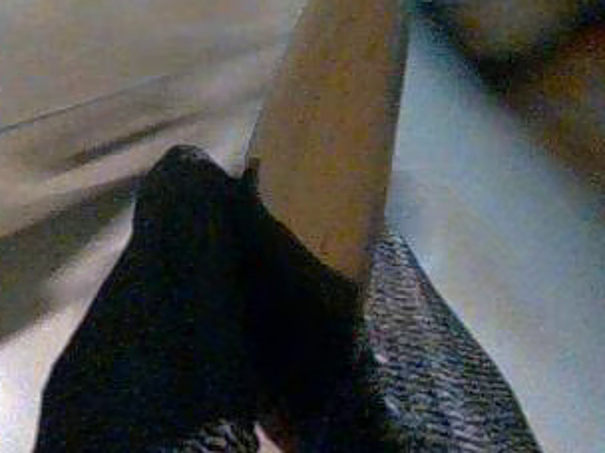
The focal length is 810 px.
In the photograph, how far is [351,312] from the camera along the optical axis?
68 millimetres

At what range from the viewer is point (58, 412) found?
0.203 ft

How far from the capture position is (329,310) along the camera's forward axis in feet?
0.227

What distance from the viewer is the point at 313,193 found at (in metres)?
0.071

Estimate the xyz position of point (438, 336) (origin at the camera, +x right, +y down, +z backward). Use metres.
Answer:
(0.011, 0.009, -0.068)

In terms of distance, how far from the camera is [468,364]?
0.068 meters

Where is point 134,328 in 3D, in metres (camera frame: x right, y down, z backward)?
(-0.013, 0.008, -0.064)

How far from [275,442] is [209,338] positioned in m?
0.017

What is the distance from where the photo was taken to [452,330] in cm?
7.0

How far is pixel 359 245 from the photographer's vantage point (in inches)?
2.65

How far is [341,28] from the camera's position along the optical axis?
7.0 cm

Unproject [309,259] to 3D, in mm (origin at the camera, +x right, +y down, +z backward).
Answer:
(0, 3, -71)

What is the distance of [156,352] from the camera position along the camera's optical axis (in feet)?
0.205
